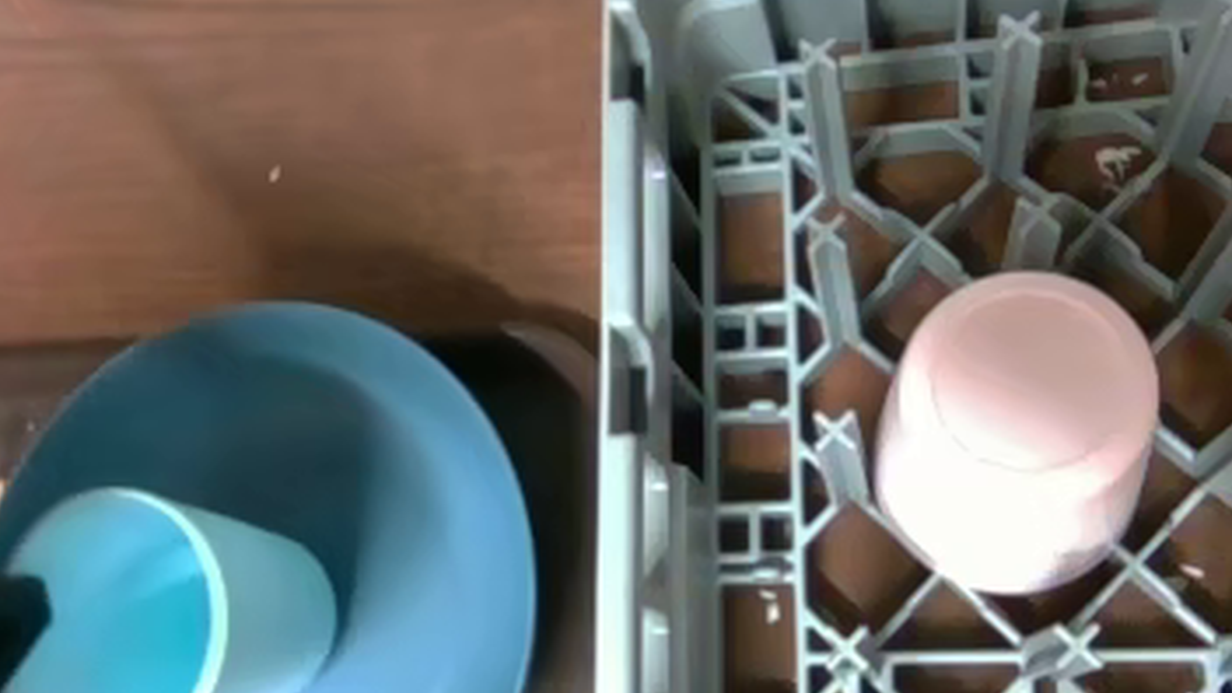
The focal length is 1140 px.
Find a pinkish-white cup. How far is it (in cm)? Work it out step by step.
Location: (1023, 404)
Edges: (886, 399), (1144, 464)
Size in the image = √((1144 − 886)² + (464 − 399)²) = 266 px
Physical size ≈ 5.8 cm
Depth = focal length × physical size ÷ size in the image = 1140 × 5.8 ÷ 266 = 24.9 cm
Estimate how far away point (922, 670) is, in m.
0.339
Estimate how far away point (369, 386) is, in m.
0.389
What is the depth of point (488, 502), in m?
0.363
